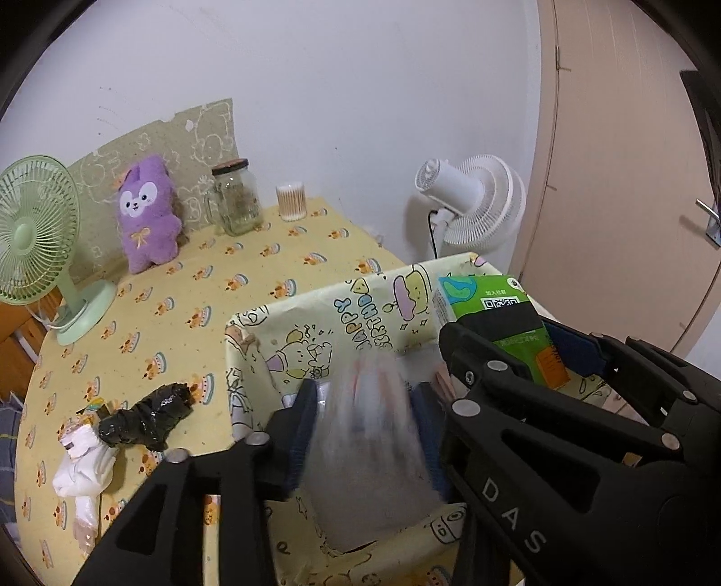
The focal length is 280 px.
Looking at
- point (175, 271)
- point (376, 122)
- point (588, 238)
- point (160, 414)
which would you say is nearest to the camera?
point (160, 414)

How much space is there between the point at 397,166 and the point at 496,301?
26.52 inches

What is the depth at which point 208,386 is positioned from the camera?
0.233 metres

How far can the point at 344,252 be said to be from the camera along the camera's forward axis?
1.332ft

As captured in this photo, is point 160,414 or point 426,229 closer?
point 160,414

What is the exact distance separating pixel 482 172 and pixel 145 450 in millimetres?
824

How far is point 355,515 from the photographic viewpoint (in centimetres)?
14.8

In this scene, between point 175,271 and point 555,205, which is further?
point 555,205

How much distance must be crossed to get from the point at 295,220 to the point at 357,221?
0.248 metres

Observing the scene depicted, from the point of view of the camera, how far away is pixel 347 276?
1.174 ft

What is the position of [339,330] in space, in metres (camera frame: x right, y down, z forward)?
(-0.017, 0.010, 0.190)

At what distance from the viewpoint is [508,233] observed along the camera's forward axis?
569mm

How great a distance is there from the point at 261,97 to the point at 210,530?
681 millimetres

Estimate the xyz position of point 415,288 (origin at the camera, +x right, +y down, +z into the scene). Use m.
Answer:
(0.038, -0.019, 0.200)

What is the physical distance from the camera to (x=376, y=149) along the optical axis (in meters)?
0.614

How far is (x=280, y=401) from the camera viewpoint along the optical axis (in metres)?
0.191

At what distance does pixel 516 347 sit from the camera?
10.9cm

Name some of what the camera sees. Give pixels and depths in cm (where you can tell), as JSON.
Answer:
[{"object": "green tissue pack", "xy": [496, 311], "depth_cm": 12.3}, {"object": "white bag roll", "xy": [84, 464]}, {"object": "blurred clear plastic pack", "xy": [370, 433]}, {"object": "purple plush toy", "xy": [147, 212], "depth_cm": 36.6}, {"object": "black plastic bag roll", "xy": [144, 419], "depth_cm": 17.1}, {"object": "green desk fan", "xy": [36, 235]}]
